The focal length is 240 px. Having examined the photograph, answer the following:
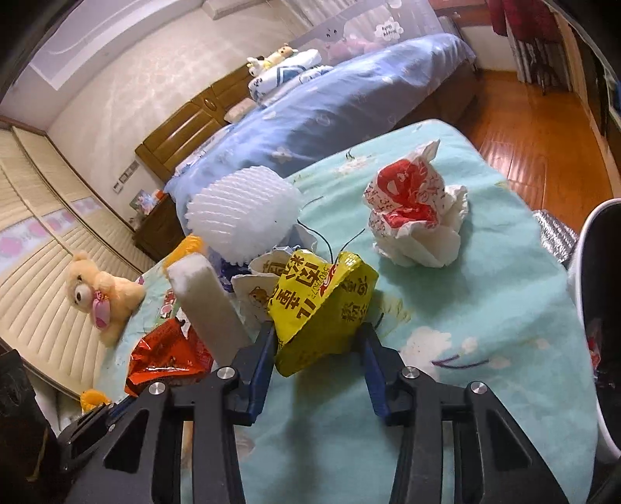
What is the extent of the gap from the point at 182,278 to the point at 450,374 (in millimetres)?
139

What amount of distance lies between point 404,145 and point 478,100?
1595 millimetres

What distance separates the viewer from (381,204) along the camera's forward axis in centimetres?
12.7

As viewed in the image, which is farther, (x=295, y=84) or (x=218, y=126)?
(x=218, y=126)

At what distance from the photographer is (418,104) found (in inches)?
25.36

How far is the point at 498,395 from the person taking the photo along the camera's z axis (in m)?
0.068

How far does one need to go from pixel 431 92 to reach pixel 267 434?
3.497 feet

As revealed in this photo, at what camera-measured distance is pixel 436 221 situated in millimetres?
99

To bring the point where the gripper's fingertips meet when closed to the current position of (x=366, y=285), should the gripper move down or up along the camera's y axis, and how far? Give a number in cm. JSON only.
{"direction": "up", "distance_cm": 2.7}

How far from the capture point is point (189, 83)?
5.321ft

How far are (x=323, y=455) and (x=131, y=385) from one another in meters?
0.121

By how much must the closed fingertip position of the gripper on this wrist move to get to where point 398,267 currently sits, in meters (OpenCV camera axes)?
(0.050, -0.036, 0.010)

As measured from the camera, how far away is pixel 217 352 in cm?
12.3

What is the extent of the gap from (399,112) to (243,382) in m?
0.804

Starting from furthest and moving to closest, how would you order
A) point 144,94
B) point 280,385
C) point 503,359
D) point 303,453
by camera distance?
1. point 144,94
2. point 280,385
3. point 303,453
4. point 503,359

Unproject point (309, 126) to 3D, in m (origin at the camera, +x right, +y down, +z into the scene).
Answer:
(-0.013, -0.320, 0.483)

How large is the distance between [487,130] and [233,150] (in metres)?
1.193

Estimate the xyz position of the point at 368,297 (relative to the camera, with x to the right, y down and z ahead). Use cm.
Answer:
(2.6, 1.5, 11.3)

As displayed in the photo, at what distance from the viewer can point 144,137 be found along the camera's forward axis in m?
1.599

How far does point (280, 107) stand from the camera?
508 mm

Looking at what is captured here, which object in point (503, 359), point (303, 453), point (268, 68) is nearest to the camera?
point (503, 359)

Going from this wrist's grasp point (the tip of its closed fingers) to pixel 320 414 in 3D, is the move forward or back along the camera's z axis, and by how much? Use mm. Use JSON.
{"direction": "back", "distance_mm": 21}

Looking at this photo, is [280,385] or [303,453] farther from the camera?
[280,385]

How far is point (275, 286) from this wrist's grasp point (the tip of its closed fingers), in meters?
0.034

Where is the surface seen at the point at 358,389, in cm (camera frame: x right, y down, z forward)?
(2.1, 6.0, 10.6)

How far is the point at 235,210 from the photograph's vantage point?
0.479 ft

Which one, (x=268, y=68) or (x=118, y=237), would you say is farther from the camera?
(x=118, y=237)
